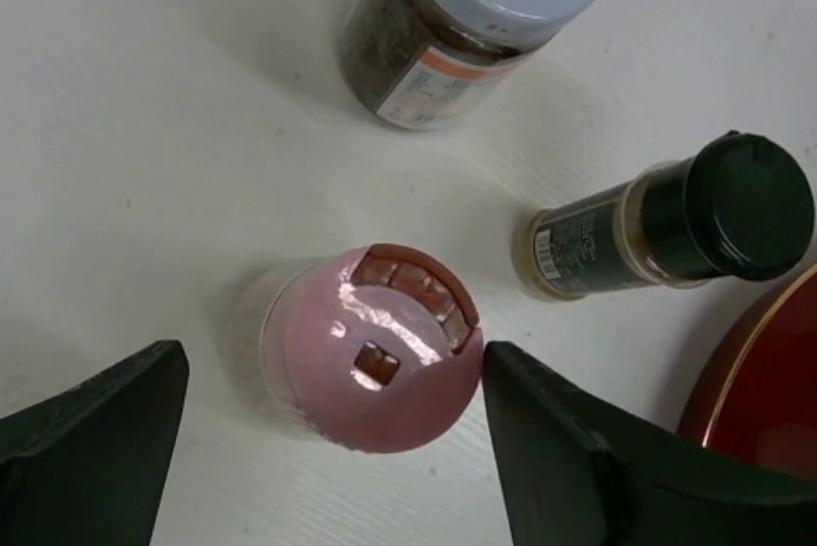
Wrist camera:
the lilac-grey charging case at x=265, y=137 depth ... not in frame
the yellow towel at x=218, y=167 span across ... yellow towel not visible
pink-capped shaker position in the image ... x=368, y=348
